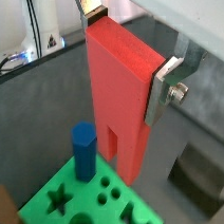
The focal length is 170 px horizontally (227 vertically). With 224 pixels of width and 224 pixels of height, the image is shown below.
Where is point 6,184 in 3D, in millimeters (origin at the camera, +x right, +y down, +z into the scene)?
(-234, 121, 362)

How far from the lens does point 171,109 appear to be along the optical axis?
24.34 inches

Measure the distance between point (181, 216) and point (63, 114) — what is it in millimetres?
356

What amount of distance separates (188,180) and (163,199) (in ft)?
0.238

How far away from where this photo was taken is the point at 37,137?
0.406m

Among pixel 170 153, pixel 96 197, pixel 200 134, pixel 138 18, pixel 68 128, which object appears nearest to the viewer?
pixel 96 197

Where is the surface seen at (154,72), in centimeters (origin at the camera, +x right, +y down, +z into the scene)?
(2.9, -2.0, 11.1)

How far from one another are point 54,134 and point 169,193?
0.322 metres

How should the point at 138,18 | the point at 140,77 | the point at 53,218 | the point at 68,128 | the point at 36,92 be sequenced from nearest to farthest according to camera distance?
the point at 140,77 → the point at 53,218 → the point at 36,92 → the point at 68,128 → the point at 138,18

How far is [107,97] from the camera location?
0.513ft

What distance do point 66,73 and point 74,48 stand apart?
86 millimetres

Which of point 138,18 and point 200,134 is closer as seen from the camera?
point 200,134

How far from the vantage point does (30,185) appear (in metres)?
0.390

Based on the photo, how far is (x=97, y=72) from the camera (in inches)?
5.88

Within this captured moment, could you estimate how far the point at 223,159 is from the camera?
50.4 cm

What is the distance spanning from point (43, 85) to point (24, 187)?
192 millimetres

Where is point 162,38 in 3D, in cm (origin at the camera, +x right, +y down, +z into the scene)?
(20.5, -22.5, 68.0)

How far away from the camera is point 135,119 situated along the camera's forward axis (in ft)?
0.446

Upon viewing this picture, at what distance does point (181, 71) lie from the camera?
0.099 metres

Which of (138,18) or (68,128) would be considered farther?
(138,18)

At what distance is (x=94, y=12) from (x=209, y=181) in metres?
0.464

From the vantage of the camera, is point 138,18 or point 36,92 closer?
point 36,92

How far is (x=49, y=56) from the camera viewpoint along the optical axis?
46.5cm
